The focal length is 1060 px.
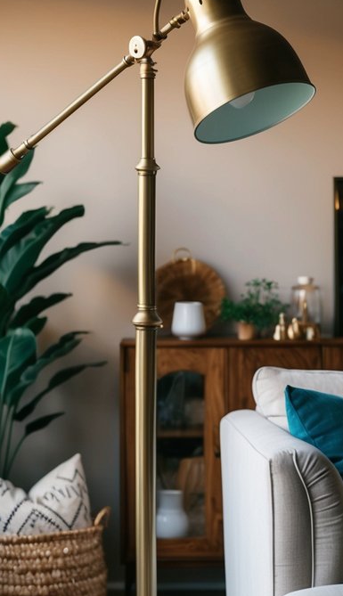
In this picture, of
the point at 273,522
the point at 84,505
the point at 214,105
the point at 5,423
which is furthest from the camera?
the point at 5,423

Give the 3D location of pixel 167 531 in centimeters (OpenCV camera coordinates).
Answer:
(-1, 79, 356)

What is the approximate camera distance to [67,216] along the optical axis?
11.5 ft

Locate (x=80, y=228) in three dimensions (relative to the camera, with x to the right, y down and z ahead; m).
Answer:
(-0.34, -0.26, 3.98)

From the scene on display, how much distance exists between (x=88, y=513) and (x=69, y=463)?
17 cm

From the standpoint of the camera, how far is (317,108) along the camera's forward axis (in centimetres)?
398

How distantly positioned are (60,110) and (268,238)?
89cm

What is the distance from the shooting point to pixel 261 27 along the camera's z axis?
1717 millimetres

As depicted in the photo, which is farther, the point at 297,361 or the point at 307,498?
the point at 297,361

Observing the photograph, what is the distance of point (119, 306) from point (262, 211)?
2.10ft

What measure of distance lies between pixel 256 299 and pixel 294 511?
6.24 ft

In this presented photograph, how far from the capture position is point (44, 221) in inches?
139

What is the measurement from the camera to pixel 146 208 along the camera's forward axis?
2031mm

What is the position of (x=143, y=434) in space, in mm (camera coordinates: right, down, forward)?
(-53, 259, 2011)

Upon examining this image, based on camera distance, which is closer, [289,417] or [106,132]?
[289,417]

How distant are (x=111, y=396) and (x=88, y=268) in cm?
48

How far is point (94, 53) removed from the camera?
13.0 ft

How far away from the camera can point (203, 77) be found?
171 centimetres

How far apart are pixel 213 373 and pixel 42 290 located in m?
0.77

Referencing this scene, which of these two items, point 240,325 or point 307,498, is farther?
point 240,325

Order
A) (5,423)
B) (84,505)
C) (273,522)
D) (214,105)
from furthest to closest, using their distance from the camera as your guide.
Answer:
(5,423) → (84,505) → (273,522) → (214,105)

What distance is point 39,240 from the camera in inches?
136

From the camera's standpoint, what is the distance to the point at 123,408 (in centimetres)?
360
